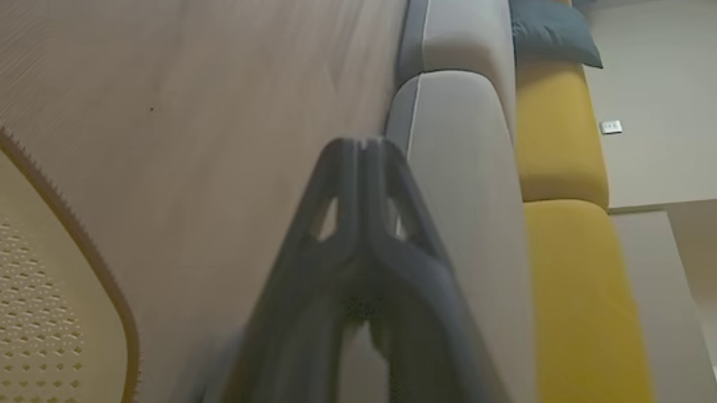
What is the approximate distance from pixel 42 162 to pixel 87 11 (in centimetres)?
19.2

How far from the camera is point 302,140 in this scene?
4.228 ft

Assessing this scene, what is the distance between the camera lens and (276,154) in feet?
3.866

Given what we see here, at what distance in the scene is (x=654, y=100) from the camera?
112.54 inches

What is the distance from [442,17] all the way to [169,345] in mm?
1577

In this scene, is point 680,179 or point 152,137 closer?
point 152,137

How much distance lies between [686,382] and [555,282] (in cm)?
46.9

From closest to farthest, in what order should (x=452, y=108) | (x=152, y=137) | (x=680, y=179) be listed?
(x=152, y=137), (x=452, y=108), (x=680, y=179)

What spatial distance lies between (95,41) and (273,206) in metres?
0.483

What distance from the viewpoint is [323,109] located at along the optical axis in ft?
4.659

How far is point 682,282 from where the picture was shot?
2.182 meters

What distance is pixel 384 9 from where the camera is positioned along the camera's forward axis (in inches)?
78.76

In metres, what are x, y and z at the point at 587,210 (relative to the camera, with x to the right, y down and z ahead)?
(0.749, 0.028, 2.140)

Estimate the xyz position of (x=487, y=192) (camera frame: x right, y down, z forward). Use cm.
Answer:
(30.0, -2.1, 153.5)

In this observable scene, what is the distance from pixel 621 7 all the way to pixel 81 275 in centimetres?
356.5

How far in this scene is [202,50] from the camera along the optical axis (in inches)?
37.70

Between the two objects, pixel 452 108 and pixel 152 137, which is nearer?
pixel 152 137

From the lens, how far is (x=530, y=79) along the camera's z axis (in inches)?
102.26

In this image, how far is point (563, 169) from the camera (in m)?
2.231

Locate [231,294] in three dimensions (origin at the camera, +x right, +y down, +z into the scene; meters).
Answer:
(-0.188, 0.133, 0.994)

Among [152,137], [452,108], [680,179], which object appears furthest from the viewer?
[680,179]

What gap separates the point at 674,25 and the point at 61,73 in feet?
10.797
